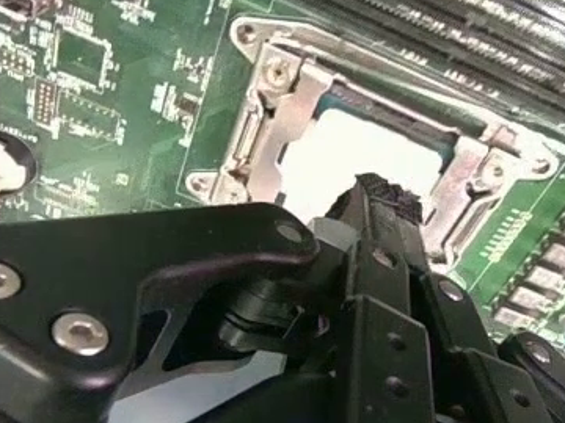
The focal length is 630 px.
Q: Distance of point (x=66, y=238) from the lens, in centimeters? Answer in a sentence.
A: Point (x=66, y=238) lies at roughly 8.4 cm from the camera.
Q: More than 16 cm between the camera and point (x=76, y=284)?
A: Nope.
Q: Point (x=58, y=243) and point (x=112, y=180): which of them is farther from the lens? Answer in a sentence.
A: Of point (x=58, y=243) and point (x=112, y=180), the more remote from the camera is point (x=112, y=180).
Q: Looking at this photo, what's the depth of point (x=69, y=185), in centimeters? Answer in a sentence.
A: In camera coordinates, point (x=69, y=185) has a depth of 22.6 cm.
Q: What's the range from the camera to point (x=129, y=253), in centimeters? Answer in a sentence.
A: Looking through the camera, point (x=129, y=253) is about 8.7 cm away.
